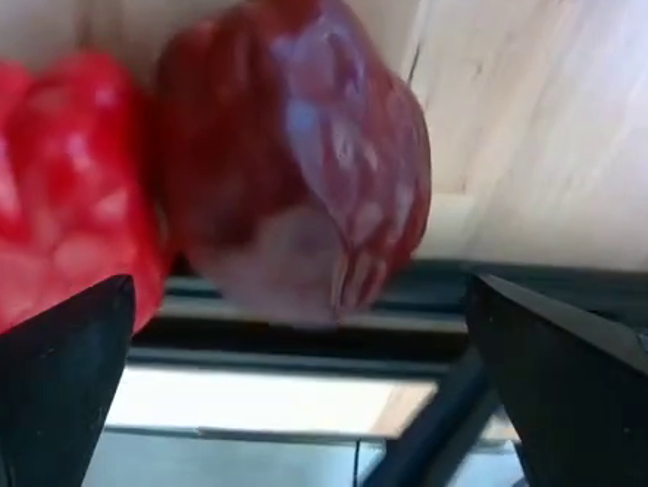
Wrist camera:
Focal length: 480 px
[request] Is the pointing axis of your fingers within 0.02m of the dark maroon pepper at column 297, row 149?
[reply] nope
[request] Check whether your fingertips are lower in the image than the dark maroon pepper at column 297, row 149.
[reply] yep
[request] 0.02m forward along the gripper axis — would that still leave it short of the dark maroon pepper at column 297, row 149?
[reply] nope
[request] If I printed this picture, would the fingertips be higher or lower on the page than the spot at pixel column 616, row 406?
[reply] higher
